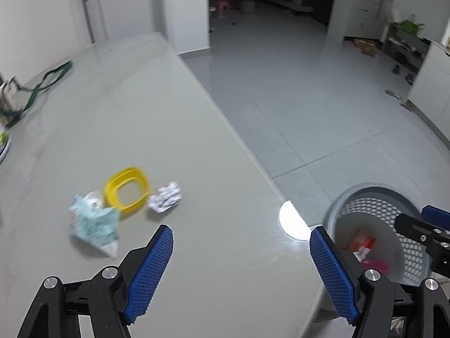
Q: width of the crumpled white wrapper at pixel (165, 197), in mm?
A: About 34 mm
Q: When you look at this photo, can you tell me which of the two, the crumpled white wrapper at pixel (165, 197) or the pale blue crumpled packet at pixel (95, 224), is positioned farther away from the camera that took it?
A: The crumpled white wrapper
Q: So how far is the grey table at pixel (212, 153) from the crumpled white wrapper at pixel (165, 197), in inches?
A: About 4.8 in
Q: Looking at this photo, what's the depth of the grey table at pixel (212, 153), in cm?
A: About 38.7 cm
